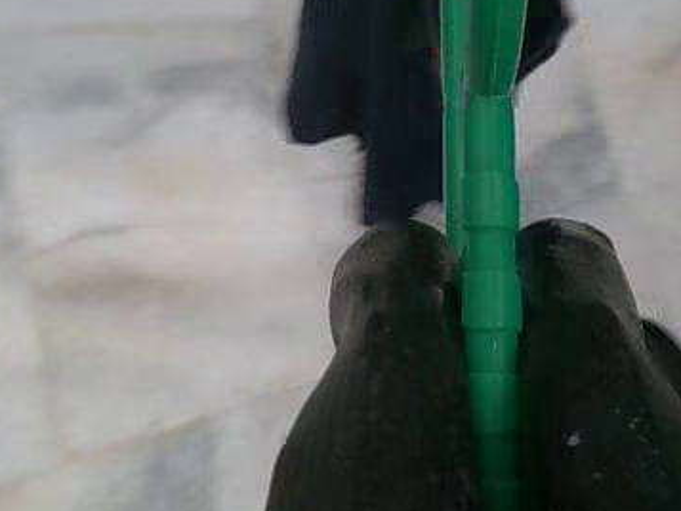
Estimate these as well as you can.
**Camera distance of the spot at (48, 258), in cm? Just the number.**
74.4

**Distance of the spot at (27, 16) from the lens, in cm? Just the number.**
81.1

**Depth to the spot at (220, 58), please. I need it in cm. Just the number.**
79.5

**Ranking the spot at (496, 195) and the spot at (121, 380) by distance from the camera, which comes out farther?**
spot at (121, 380)

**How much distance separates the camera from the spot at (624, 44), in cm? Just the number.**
80.8

